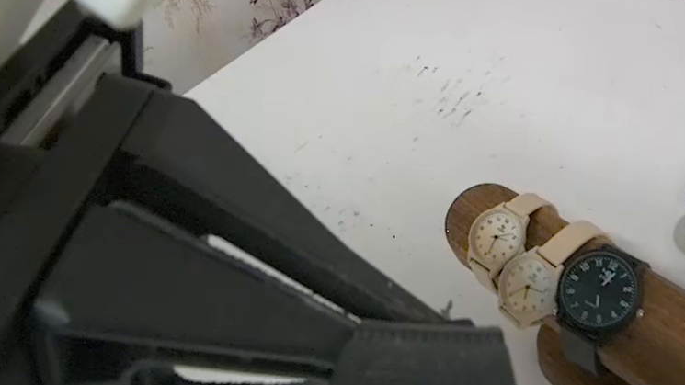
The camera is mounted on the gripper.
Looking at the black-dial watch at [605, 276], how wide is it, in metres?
I'd estimate 0.040 m.

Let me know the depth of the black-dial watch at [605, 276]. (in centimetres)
Looks like 31.1 cm.

